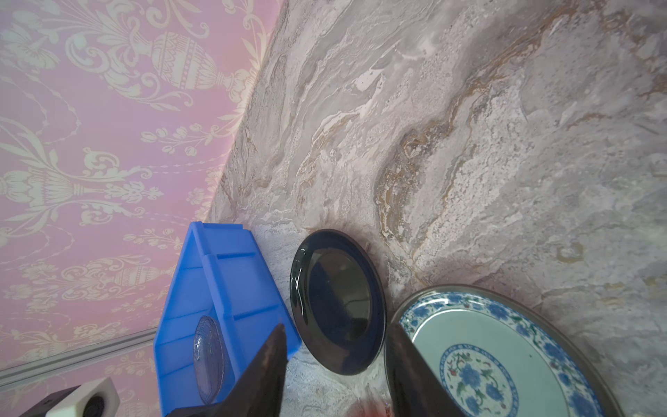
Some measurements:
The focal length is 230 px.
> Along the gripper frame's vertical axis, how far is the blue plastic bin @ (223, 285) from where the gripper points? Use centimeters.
Down by 13.6cm.
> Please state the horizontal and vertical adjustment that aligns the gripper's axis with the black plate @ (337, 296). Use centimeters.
Right by 0.3cm, down by 13.0cm.
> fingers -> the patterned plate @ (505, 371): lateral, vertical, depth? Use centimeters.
Right by 12.7cm, down by 9.2cm, forward by 4.2cm.
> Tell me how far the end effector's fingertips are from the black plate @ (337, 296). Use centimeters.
19.4cm.
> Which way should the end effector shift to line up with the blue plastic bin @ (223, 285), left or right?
Left.
